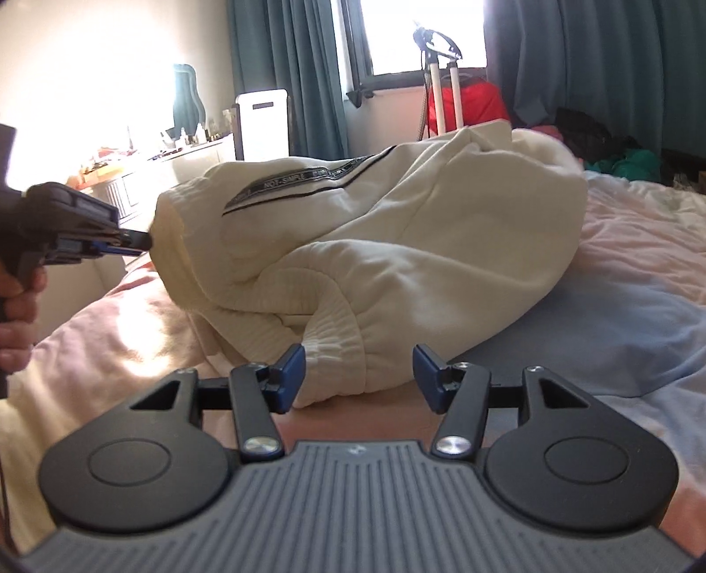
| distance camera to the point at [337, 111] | 1654 mm |
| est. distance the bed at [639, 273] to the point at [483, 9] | 1524 mm |
